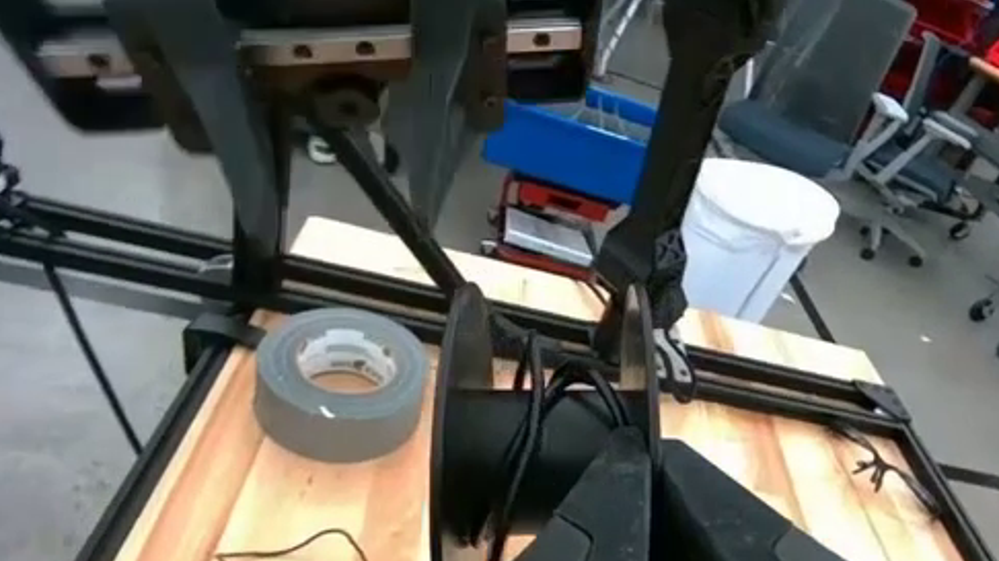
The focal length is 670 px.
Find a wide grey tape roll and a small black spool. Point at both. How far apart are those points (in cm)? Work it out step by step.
Wide grey tape roll: pixel (331, 426), depth ≈ 49.5 cm
Small black spool: pixel (484, 430), depth ≈ 12.4 cm
Offset in the image plane ≈ 17.7 cm
Depth offset = 49.5 - 12.4 = 37.1 cm
Straight-line distance = sqrt(offset in the image plane^2 + depth offset^2) = sqrt(17.7^2 + 37.1^2) = 41.1 cm
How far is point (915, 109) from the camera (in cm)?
331.7
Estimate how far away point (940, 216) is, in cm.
424.7
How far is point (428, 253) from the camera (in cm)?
60.5
